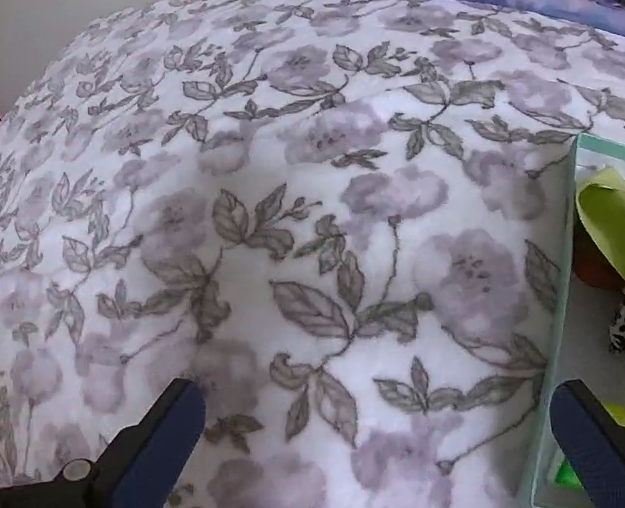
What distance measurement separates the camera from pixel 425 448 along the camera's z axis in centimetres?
18.8

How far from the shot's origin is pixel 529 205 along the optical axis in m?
0.240

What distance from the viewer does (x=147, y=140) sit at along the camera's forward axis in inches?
13.74

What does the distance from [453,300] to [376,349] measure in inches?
2.05

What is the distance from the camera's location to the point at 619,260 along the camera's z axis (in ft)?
0.528

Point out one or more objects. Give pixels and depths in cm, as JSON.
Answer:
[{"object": "tray", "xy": [593, 352], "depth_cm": 18.4}]

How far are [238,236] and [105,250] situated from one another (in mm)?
120

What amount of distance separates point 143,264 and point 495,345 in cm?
24.1

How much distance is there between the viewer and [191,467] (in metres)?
0.207

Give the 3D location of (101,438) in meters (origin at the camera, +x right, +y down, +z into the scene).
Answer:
(-0.144, 0.118, 0.226)

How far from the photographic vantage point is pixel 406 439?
0.192 metres

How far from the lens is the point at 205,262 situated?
10.67 inches

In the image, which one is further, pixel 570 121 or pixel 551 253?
pixel 570 121

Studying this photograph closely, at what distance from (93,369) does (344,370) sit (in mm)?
177

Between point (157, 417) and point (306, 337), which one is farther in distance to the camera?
point (306, 337)

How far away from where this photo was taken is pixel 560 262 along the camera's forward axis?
217 millimetres

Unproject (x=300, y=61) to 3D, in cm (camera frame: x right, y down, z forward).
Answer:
(-1.6, -18.5, 36.4)

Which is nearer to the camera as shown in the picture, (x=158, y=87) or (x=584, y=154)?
(x=584, y=154)
